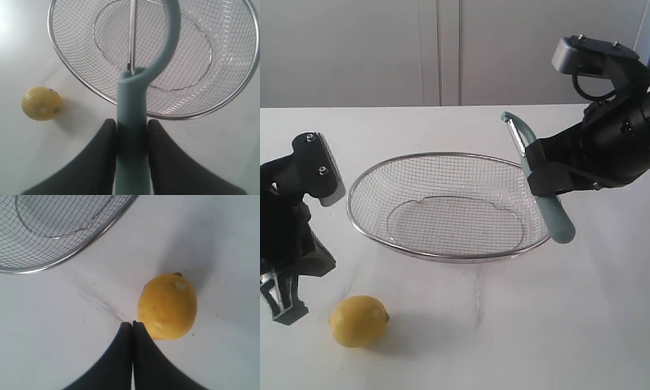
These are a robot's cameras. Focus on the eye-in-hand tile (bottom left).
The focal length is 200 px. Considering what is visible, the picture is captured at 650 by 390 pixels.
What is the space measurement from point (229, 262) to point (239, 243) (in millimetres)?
25

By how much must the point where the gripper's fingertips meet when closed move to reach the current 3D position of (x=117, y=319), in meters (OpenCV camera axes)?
(-0.016, 0.010, 0.114)

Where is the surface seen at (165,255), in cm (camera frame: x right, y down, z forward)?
(4.2, -3.2, 23.3)

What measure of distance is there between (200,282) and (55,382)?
20.3cm

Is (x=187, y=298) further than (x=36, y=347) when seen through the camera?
No

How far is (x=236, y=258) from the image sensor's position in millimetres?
223

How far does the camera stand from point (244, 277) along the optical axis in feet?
0.725

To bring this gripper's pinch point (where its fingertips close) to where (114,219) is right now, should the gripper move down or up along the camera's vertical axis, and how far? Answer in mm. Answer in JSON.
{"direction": "up", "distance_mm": 88}

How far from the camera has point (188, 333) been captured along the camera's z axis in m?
0.223

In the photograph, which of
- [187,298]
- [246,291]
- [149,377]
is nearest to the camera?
[149,377]

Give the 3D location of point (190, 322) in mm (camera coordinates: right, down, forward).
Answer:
(55, 35, 181)

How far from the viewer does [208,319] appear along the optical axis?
8.72 inches

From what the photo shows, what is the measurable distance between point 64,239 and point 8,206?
0.277 feet

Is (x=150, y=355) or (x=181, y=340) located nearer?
(x=150, y=355)

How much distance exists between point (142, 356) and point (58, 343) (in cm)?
18.7

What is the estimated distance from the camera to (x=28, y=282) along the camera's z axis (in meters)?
0.252

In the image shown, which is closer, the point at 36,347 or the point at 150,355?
the point at 150,355

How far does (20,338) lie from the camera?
24.6 centimetres

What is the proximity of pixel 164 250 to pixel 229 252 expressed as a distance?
0.231 ft

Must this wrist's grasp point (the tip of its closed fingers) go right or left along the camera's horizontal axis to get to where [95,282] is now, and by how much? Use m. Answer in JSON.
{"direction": "left", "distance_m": 0.043}

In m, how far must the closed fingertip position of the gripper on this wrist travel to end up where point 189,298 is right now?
0.083

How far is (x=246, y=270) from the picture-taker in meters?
0.221

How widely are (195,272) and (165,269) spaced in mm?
33

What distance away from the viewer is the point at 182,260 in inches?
9.06

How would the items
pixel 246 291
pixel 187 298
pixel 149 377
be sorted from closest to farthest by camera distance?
pixel 149 377 → pixel 187 298 → pixel 246 291

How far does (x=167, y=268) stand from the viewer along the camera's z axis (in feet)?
0.759

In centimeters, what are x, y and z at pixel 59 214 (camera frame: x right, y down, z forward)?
(-8.8, -8.6, 25.2)
